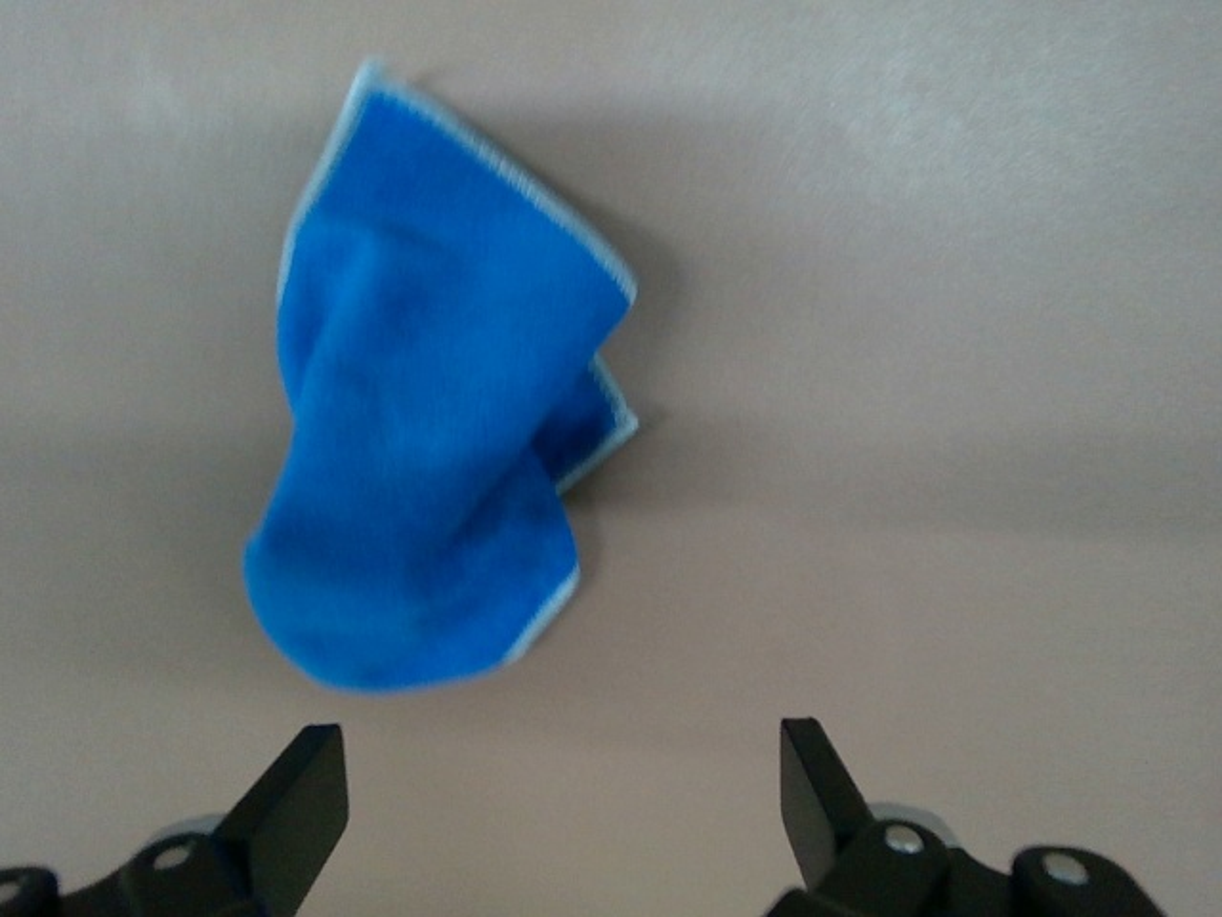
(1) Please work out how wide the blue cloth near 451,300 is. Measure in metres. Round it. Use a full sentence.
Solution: The estimated width of the blue cloth near 451,300 is 0.13 metres.
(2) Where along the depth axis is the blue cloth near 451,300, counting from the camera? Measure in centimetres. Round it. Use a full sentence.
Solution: Measured from the camera, the blue cloth near 451,300 is 25 centimetres away.
